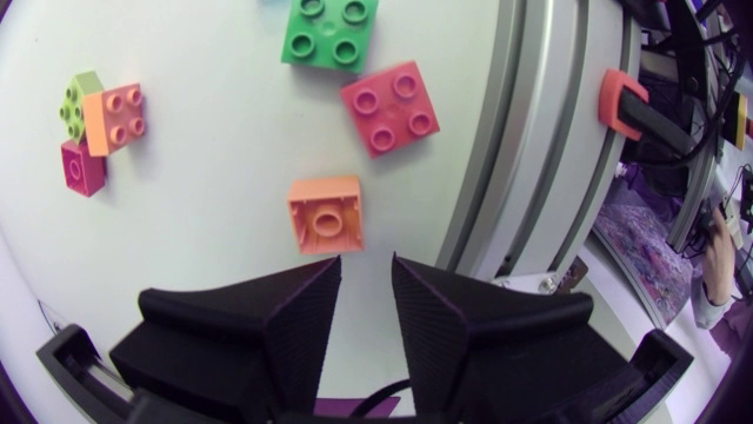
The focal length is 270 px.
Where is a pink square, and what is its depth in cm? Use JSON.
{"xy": [391, 106], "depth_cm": 9.8}
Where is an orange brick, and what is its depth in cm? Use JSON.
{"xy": [326, 214], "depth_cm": 12.1}
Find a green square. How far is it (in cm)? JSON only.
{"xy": [332, 28], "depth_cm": 8.3}
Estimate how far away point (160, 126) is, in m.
0.110
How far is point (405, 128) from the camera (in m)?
0.102
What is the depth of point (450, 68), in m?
0.110
